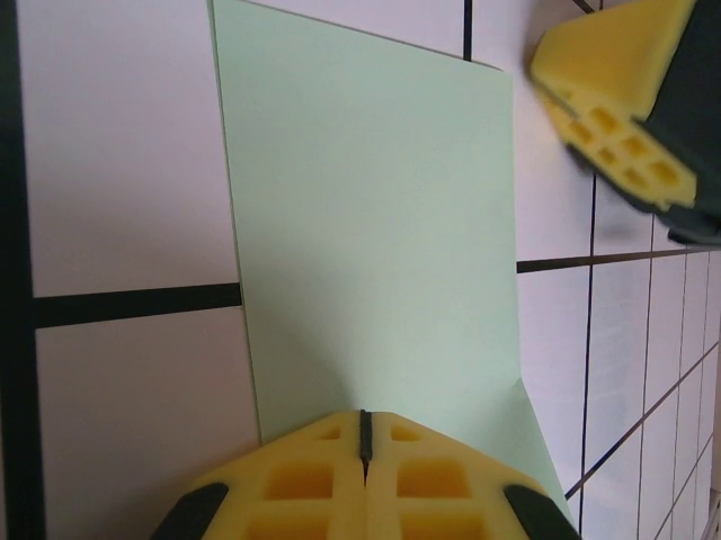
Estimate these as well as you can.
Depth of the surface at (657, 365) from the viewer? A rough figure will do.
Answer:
That's 28 centimetres.
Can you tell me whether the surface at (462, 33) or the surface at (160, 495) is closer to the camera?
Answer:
Closer: the surface at (160, 495)
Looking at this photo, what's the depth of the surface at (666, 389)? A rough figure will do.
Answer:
That's 30 centimetres.
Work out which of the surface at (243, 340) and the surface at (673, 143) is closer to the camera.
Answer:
the surface at (243, 340)
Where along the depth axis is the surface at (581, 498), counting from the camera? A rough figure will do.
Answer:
Looks like 20 centimetres.
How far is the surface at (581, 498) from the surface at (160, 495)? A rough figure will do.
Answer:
Roughly 20 centimetres in a straight line.
